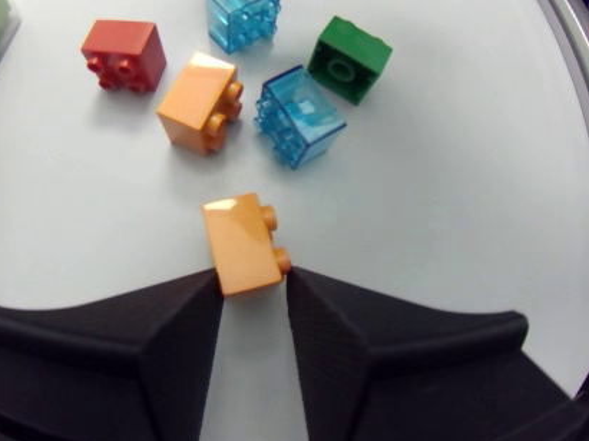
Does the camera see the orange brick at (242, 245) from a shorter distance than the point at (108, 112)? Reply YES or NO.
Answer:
YES
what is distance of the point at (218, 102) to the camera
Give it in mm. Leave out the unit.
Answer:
114
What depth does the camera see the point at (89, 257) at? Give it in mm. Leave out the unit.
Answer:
123
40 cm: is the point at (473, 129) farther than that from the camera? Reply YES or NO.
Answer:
NO
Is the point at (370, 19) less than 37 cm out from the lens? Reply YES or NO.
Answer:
YES
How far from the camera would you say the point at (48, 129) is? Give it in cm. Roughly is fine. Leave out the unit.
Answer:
12
